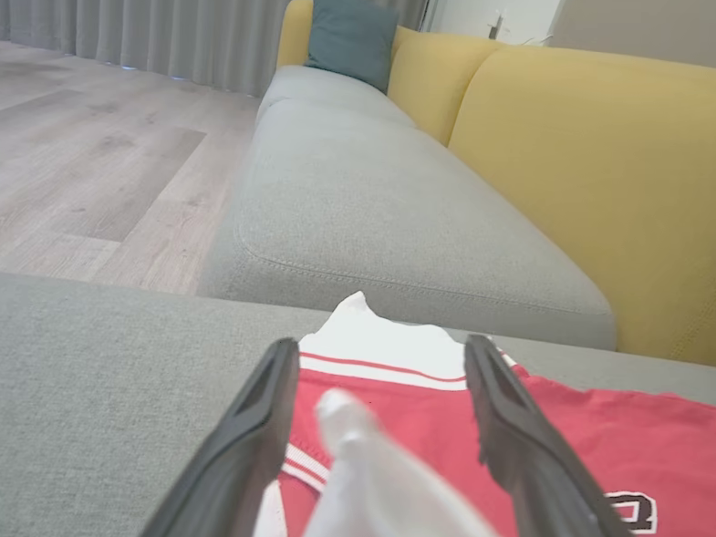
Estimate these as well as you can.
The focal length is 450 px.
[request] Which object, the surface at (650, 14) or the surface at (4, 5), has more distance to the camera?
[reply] surface at (4, 5)
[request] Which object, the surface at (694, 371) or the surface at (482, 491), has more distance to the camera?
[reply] surface at (694, 371)
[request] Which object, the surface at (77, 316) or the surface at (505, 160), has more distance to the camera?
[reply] surface at (505, 160)
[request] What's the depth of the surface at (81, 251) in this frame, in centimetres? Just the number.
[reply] 104.4
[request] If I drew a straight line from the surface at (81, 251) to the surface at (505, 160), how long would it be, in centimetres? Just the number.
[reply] 102.6
